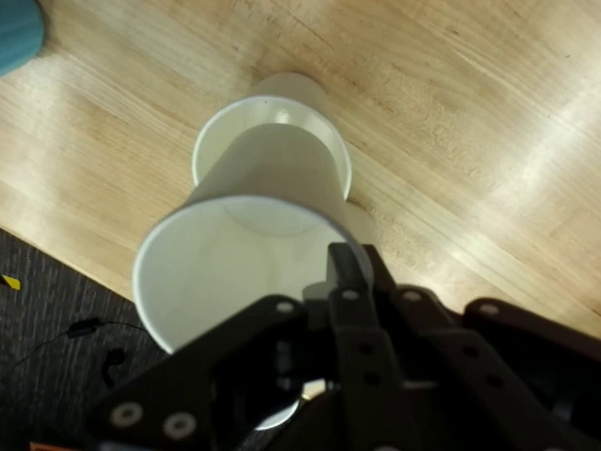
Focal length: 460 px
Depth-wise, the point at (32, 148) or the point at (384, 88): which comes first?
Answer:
The point at (384, 88).
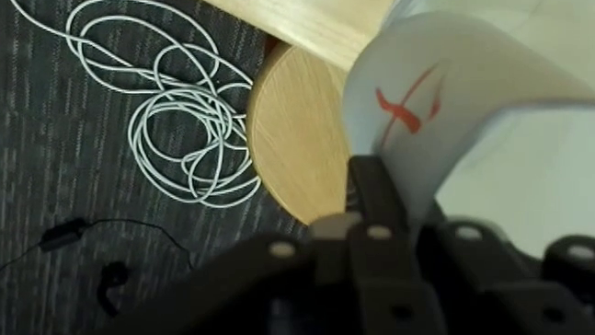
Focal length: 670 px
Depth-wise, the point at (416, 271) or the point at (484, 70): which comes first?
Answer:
The point at (416, 271).
